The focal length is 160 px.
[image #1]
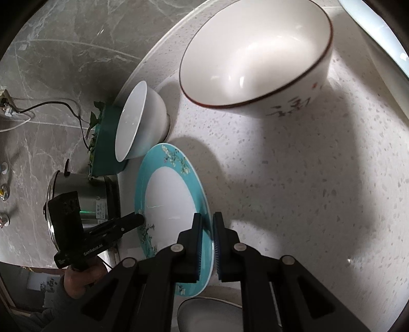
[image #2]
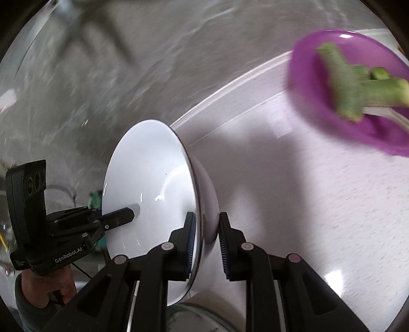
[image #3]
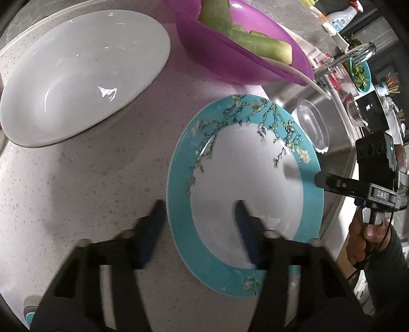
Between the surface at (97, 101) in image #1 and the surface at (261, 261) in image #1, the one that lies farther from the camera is the surface at (97, 101) in image #1.
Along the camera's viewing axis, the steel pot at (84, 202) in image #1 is 292 millimetres out.
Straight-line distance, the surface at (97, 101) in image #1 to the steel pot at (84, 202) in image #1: 245 millimetres.
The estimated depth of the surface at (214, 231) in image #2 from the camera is 104 millimetres.
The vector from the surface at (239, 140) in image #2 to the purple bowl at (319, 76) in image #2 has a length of 166 millimetres.
